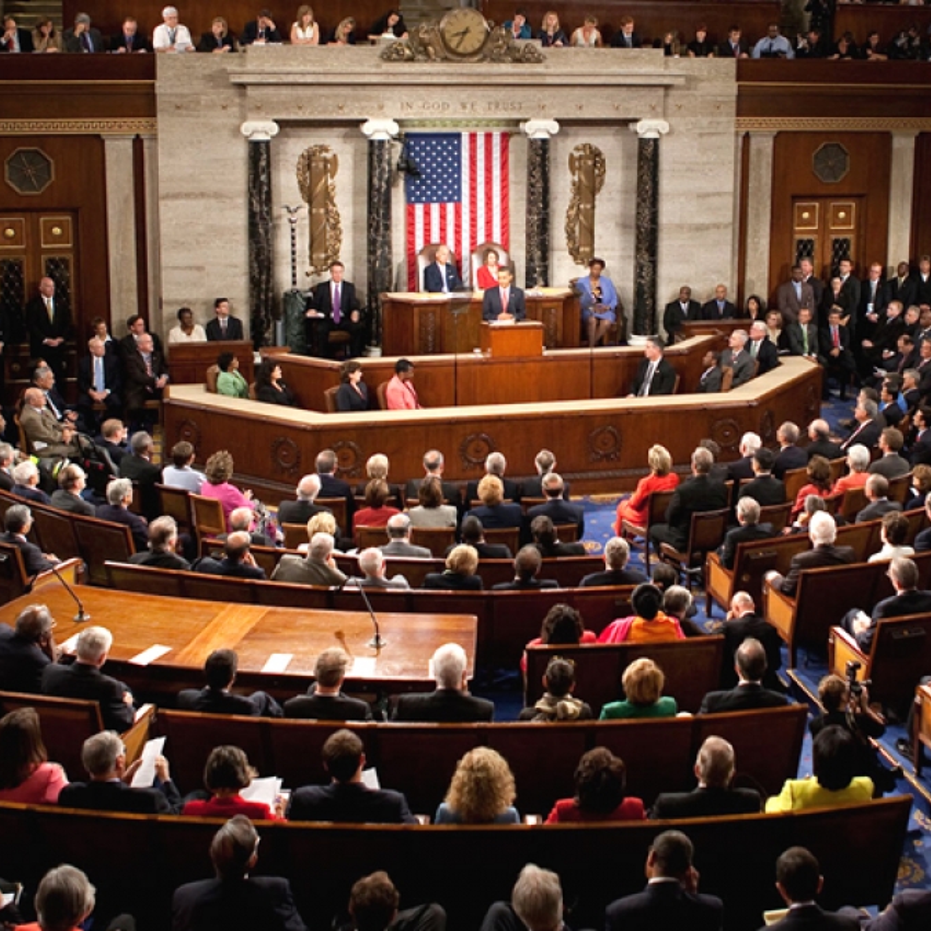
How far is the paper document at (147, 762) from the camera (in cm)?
626.6
